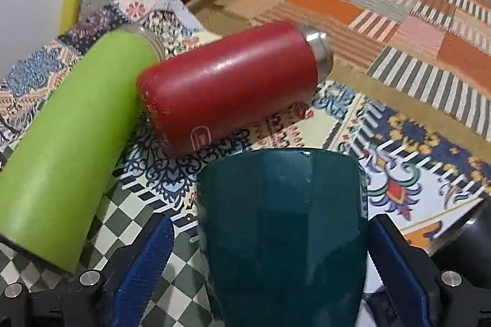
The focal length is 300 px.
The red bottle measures 56 mm across.
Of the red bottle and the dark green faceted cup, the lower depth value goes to the dark green faceted cup.
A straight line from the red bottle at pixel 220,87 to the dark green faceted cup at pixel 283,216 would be 97 mm long.
